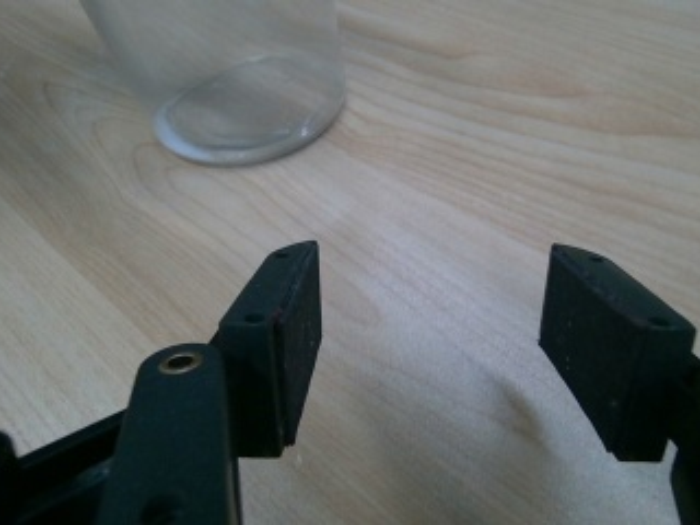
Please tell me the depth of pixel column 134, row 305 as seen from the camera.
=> 5.8 in.
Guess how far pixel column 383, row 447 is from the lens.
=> 4.4 in.
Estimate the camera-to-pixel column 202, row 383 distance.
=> 2.5 in.
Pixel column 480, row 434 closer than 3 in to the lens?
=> No.
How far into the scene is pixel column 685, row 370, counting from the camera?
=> 2.5 in.
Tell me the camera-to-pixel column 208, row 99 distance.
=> 6.3 in.
